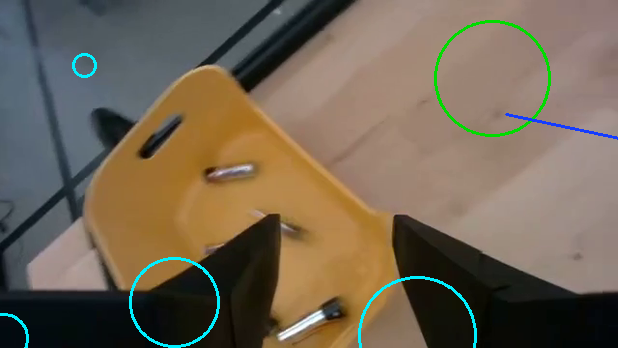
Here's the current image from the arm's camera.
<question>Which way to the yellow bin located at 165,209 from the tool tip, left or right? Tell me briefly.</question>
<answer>left</answer>
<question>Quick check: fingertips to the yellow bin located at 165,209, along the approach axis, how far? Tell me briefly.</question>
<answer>Roughly 141 mm.</answer>
